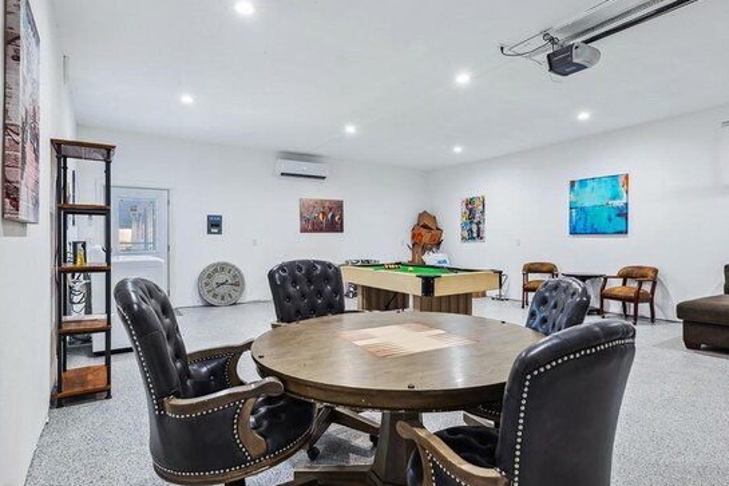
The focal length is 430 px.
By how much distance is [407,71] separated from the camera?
4.31m

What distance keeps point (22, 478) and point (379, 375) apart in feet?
6.20

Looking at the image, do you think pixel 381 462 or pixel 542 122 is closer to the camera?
pixel 381 462

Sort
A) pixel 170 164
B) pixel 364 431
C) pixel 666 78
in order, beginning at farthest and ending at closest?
pixel 170 164 > pixel 666 78 > pixel 364 431

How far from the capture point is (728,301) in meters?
4.34

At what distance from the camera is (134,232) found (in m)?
7.22

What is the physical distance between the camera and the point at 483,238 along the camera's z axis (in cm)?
887

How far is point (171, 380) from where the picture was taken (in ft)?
5.11

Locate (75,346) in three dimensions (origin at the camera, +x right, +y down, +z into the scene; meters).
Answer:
(-3.05, 1.09, 4.64)

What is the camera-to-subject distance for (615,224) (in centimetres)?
650

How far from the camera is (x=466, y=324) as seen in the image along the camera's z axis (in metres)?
2.36

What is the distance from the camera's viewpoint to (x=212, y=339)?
5105 millimetres

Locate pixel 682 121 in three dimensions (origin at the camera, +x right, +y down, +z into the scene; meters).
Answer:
(4.41, -1.68, 5.70)

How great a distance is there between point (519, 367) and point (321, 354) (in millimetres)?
935

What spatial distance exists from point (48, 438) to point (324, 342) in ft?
6.48

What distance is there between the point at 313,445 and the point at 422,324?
0.93 m

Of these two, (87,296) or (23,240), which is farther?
(87,296)

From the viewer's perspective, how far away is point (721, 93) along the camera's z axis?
189 inches

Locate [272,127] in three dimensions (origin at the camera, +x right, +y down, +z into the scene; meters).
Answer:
(-1.41, -1.77, 6.61)

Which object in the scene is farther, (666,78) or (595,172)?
(595,172)

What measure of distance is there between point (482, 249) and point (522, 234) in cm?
104

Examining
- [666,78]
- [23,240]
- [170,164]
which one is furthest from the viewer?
[170,164]

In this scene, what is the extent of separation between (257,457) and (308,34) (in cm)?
319
